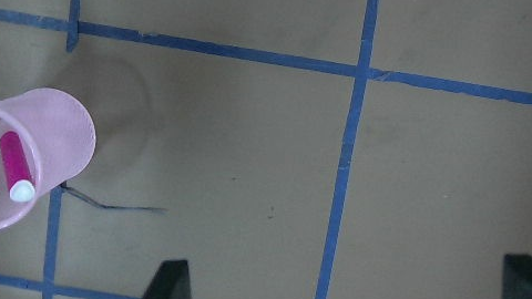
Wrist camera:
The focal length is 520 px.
Q: fingertips to the pink pen, forward component along the gripper's pointing direction only? Answer in centimeters. Roughly is fine. Write numbers in words.
A: seventeen centimetres
Q: By how much, and which way, is the pink pen off to the side of the gripper? Answer in centimeters. Roughly is fine. Write numbers in words.
A: twenty centimetres to the left
